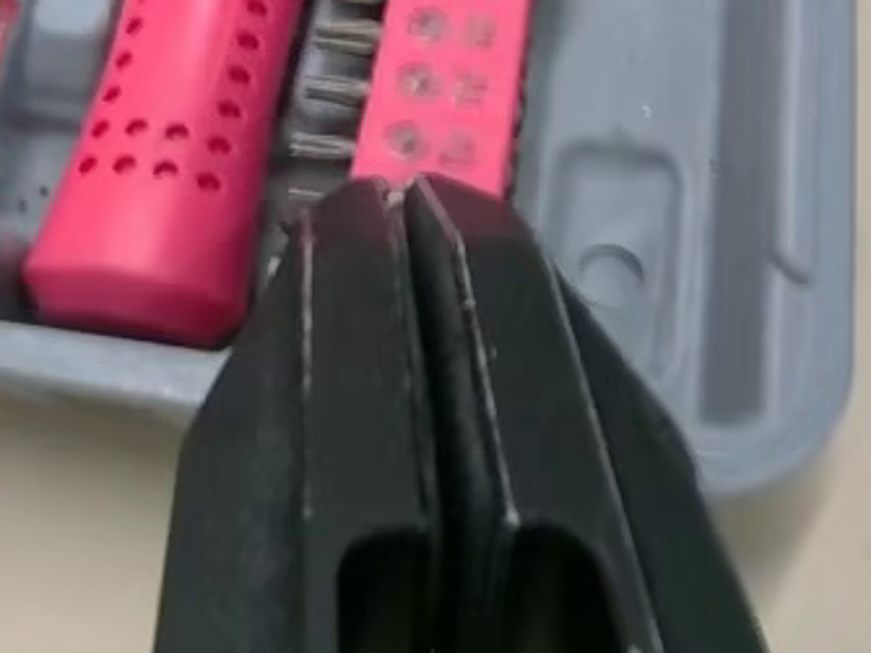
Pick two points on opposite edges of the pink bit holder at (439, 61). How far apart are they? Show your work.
Actual size ≈ 1.7 cm
Opposite edges: (374, 52), (523, 74)
Size in the image = sqrt((523 - 374)^2 + (74 - 52)^2) = 151 px
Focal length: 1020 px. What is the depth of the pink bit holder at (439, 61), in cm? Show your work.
Distance = focal length * actual size / size in the image = 1020 * 1.7 / 151 = 11.5 cm
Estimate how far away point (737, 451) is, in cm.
9.4
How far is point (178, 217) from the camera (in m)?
0.106
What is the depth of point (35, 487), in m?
0.117
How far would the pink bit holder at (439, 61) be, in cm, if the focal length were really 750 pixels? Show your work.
Distance = focal length * actual size / size in the image = 750 * 1.7 / 151 = 8.4 cm
